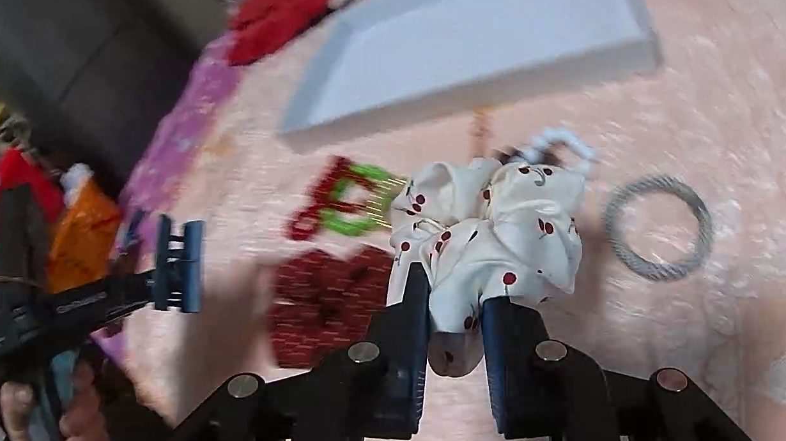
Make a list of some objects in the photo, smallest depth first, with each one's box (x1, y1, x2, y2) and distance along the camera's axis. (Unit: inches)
1. gray hair tie: [606, 176, 714, 281], 6.2 in
2. green hair tie: [319, 163, 406, 237], 10.5 in

